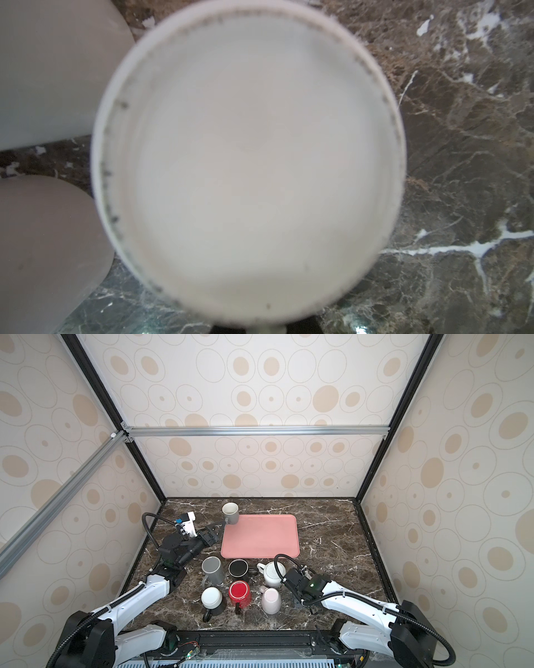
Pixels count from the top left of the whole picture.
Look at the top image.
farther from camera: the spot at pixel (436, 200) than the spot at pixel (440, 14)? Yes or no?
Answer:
yes
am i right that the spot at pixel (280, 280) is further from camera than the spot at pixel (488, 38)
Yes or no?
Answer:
no
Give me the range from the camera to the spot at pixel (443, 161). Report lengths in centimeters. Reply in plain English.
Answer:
Approximately 14 cm.
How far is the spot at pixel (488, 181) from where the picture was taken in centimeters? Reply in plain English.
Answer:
Depth: 15 cm.
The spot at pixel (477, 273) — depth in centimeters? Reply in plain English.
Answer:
It's 16 cm away.
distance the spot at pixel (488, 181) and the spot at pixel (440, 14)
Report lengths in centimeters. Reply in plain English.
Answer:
Straight line: 12 cm.
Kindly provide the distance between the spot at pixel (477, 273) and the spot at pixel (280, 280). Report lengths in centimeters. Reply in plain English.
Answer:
They're about 20 cm apart.
